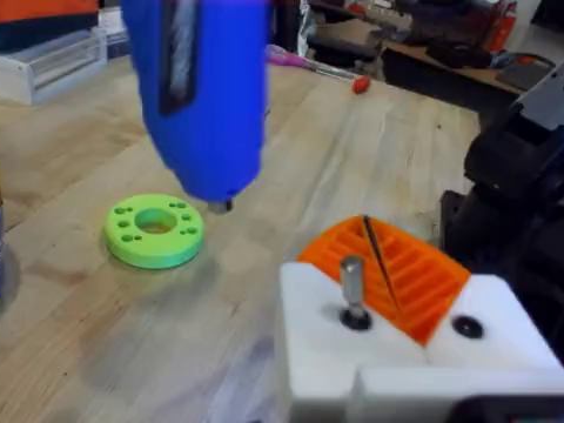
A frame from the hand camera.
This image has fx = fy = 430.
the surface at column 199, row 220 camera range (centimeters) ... 40.0
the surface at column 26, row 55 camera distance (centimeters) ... 52.8
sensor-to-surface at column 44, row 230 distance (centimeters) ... 37.0
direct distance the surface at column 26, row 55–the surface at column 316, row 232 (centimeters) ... 42.7
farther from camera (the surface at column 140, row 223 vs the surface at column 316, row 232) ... surface at column 316, row 232
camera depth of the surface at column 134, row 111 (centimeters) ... 58.4
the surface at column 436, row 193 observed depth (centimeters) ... 58.6
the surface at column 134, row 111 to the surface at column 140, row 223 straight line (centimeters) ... 25.2
